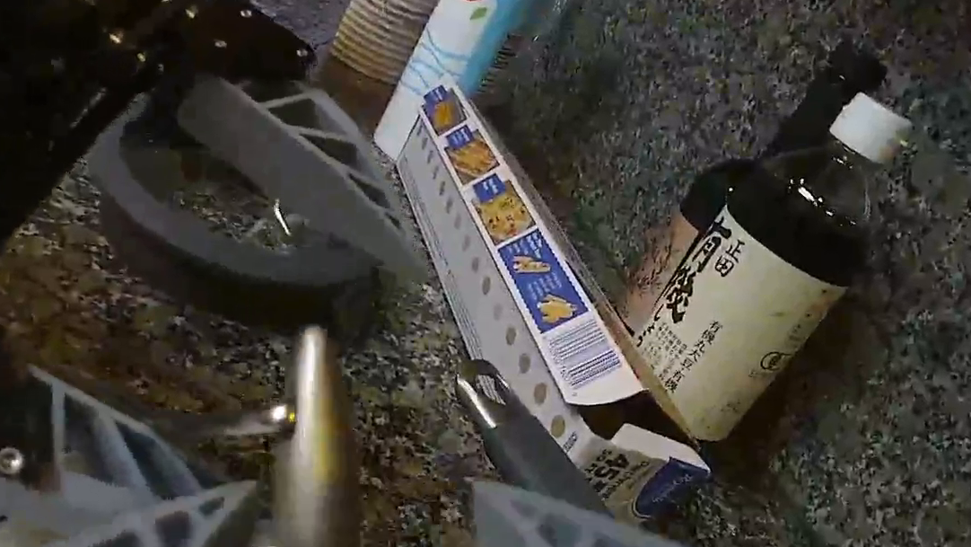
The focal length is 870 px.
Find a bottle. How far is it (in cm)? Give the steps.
Location: (747, 294)
Edges: (715, 217), (834, 302)
Size in the image = √((834 − 715)² + (302 − 217)²) = 146 px
True size ≈ 6.6 cm
Depth = focal length × true size / size in the image = 870 × 6.6 / 146 = 39.3 cm
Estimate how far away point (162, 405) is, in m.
0.332
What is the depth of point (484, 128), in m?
0.533
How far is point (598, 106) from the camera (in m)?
0.710
